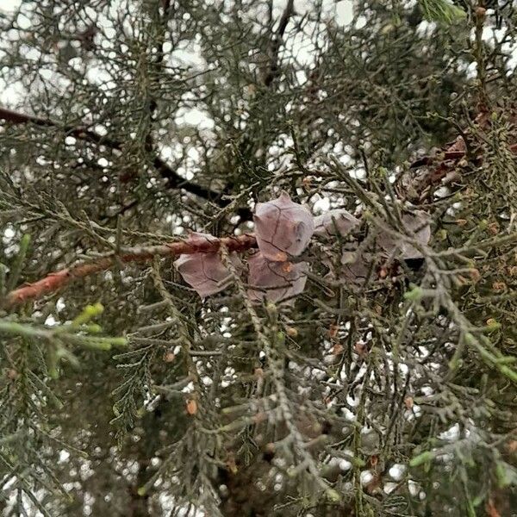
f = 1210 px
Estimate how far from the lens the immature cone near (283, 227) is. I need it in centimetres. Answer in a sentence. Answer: The immature cone near (283, 227) appears at a camera distance of 26.1 centimetres.
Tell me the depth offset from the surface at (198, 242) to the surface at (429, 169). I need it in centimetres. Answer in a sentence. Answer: The depth of the surface at (429, 169) exceeds that of the surface at (198, 242) by 5.6 centimetres.
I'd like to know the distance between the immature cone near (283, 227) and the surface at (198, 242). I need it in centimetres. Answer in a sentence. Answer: The real-world distance between the immature cone near (283, 227) and the surface at (198, 242) is approximately 1.9 centimetres.
